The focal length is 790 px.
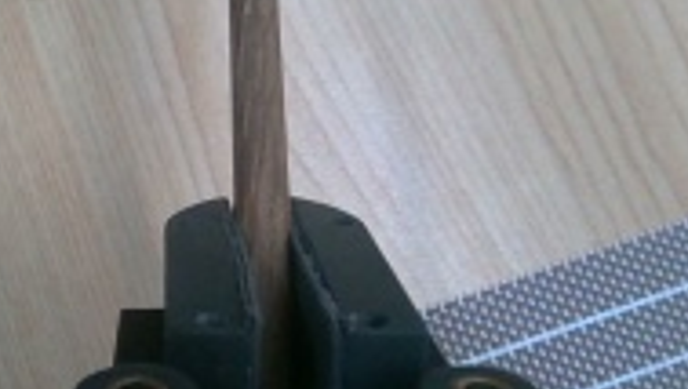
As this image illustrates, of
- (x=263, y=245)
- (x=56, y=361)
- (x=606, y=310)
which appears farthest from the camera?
(x=606, y=310)

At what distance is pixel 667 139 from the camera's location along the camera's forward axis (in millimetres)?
183

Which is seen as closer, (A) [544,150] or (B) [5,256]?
(B) [5,256]

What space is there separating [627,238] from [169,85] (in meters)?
0.10

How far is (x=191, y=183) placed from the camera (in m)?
0.16

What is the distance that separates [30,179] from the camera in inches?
5.99

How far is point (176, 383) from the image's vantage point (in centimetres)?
7.1

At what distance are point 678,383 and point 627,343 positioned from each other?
0.01m

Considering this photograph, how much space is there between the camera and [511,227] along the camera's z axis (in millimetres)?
172

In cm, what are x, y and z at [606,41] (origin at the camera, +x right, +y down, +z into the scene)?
(5.5, -3.3, 18.6)

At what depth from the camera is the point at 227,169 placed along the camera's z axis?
162 millimetres

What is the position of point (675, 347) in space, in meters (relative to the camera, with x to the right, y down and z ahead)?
(0.065, 0.031, 0.173)

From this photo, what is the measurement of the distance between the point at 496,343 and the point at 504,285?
0.039 feet

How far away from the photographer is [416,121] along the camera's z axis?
0.567 ft

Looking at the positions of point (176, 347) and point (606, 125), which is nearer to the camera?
point (176, 347)

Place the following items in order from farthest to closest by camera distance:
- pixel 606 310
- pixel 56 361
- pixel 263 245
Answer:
1. pixel 606 310
2. pixel 56 361
3. pixel 263 245

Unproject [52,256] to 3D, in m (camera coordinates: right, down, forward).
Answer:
(-0.058, 0.012, 0.150)

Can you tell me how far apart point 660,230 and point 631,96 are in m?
0.03

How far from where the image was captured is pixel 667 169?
182 millimetres

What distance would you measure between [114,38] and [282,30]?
0.04 meters

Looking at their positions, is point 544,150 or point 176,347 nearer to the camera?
point 176,347

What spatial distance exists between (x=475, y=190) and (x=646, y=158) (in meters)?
0.04

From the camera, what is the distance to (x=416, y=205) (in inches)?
6.63
